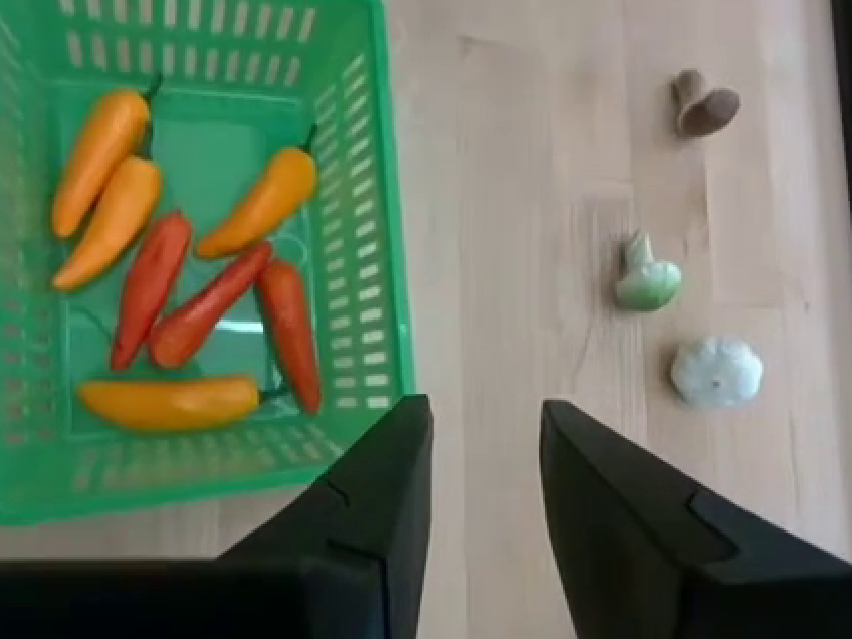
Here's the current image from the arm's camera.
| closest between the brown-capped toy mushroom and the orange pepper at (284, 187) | the orange pepper |
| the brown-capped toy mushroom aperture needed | 0.028 m |
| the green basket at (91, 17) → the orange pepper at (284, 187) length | 0.077 m |
